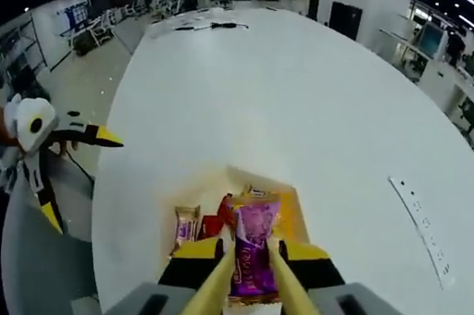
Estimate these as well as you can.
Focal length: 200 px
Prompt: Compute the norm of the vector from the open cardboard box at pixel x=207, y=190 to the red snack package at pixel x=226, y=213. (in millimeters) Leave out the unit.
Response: 57

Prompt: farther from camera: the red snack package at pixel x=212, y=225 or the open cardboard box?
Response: open cardboard box

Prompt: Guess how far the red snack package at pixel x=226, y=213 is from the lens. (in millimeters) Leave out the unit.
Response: 260

